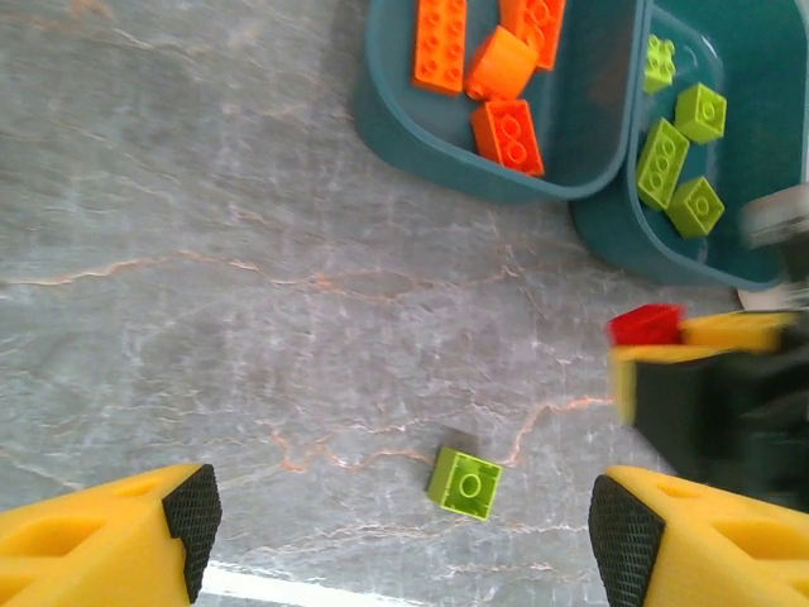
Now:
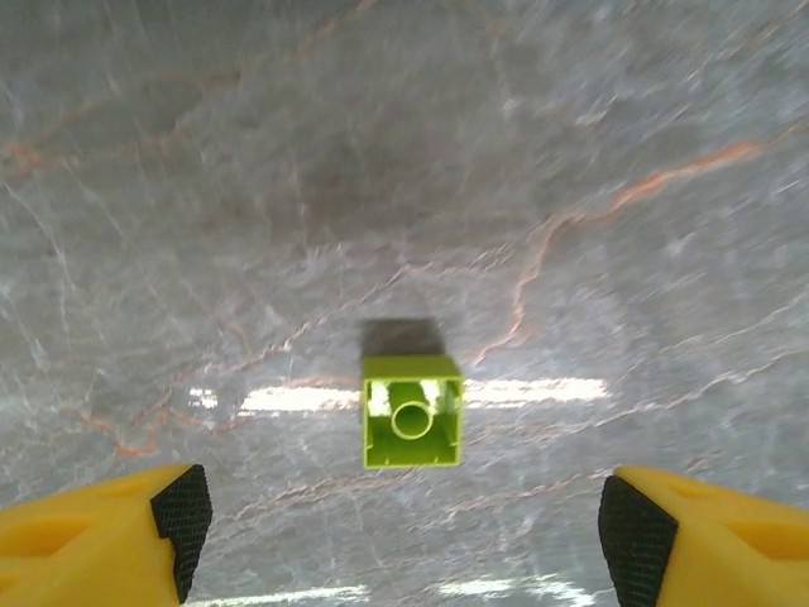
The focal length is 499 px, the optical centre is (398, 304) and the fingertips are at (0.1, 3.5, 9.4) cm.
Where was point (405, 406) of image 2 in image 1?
[469, 475]
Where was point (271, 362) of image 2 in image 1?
[391, 434]
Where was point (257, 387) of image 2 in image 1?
[378, 447]
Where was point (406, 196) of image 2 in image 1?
[483, 368]
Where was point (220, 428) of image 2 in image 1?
[348, 467]
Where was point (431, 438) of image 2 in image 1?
[477, 500]
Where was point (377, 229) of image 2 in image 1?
[466, 379]
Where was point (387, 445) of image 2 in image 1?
[453, 497]
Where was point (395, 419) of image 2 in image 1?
[462, 481]
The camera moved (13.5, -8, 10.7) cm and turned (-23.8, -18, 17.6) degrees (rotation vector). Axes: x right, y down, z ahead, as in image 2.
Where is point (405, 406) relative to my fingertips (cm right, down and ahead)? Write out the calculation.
Match in image 1: (469, 475)
Lens distortion: small
Without the rotation = (469, 475) rotated by (23.8, 18, -17.6) degrees = (656, 213)
Disparity in x = 656 - 405 = 251 px
Pixels from centre = 656 - 398 = 258 px
Depth = (focal length * move right - pixels from centre * move ahead) / disparity = (499 * 13.5 - 258 * 10.7) / 251 = (6736.5 - 2760.6) / 251 = 3975.9 / 251 = 15.8 cm
Right of the camera = (x - centre x) * depth / focal length = (405 - 398) * 15.8 / 499 = 0.2 cm
Down from the camera = (y - centre y) * depth / focal length = (406 - 304) * 15.8 / 499 = 3.2 cm
From the fingertips = (right, down, depth) - fingertips = (0.2, 3.2, 15.8) - (0.1, 3.5, 9.4) = (0.1, -0.3, 6.4) cm
Between the fingers? no
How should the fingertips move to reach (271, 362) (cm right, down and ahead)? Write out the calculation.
Match in image 1: (391, 434)
Lens distortion: small
Without the rotation = (391, 434) rotated by (23.8, 18, -17.6) degrees = (560, 197)
Disparity in x = 560 - 271 = 289 px
Pixels from centre = 560 - 398 = 162 px
Depth = (focal length * move right - pixels from centre * move ahead) / disparity = (499 * 13.5 - 162 * 10.7) / 289 = (6736.5 - 1733.4) / 289 = 5003.1 / 289 = 17.3 cm
Right of the camera = (x - centre x) * depth / focal length = (271 - 398) * 17.3 / 499 = -4.4 cm
Down from the camera = (y - centre y) * depth / focal length = (362 - 304) * 17.3 / 499 = 2.0 cm
From the fingertips = (right, down, depth) - fingertips = (-4.4, 2.0, 17.3) - (0.1, 3.5, 9.4) = (-4.5, -1.5, 7.9) cm
Between the fingers? no
